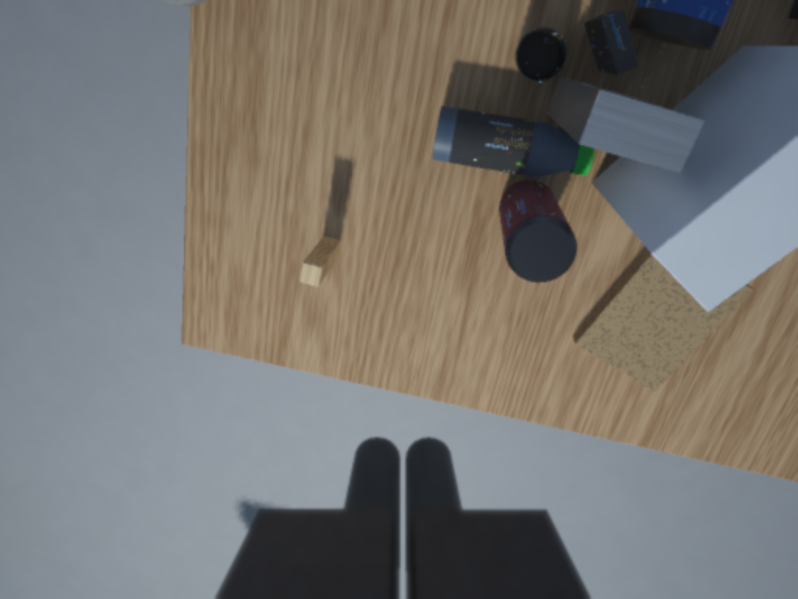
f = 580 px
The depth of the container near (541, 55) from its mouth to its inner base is 33 millimeters.
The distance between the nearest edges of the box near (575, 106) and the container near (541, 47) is 7 millimeters.
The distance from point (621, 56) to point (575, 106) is 69 millimeters.
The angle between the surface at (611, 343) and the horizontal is 0°.
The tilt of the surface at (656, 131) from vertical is 90°.
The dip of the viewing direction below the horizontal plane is 65°.
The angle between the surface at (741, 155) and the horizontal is 90°.
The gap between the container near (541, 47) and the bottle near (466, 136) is 32 millimeters.
